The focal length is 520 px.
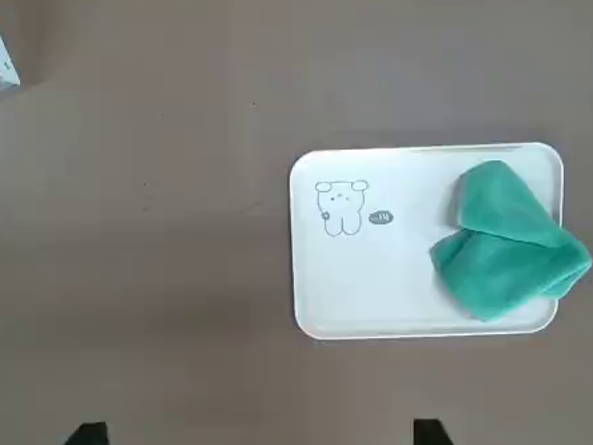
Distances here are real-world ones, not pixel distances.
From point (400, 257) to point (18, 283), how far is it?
0.455m

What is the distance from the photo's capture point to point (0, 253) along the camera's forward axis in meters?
0.609

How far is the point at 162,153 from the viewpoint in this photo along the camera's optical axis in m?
0.593

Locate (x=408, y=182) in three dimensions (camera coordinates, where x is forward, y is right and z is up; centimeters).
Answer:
(59.0, 12.6, 4.5)

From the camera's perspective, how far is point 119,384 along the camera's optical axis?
2.047 feet

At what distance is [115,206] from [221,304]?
0.167m

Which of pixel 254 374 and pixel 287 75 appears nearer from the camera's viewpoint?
pixel 287 75

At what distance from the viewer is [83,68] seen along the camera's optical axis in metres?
0.583

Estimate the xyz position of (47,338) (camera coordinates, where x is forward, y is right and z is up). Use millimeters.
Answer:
(619, -303, -141)

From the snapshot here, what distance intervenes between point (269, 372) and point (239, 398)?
5.0 cm

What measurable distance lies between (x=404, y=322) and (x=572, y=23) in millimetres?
379

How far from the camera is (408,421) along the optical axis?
0.623 metres

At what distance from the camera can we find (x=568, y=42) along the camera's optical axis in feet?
1.867

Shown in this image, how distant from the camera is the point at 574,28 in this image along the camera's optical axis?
0.567 meters

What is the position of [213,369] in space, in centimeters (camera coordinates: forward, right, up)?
(62.0, -10.1, -17.8)

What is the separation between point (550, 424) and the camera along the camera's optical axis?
620 mm

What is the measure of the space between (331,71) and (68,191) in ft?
1.087

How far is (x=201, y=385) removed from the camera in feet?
2.042

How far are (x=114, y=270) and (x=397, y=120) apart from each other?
37.1 centimetres
